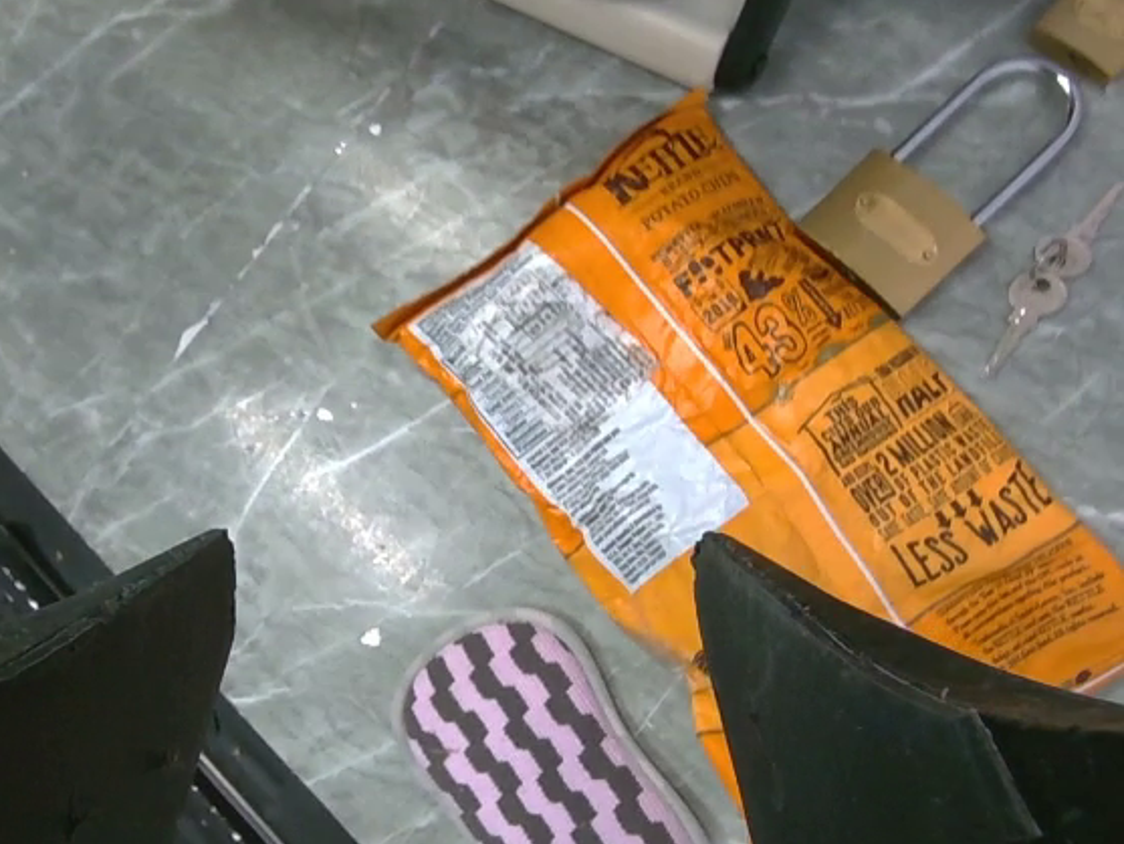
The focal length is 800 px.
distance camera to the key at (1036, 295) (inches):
12
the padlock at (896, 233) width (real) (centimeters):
5
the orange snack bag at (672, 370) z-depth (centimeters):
31
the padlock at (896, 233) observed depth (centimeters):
31
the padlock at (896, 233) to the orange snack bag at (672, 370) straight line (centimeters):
10
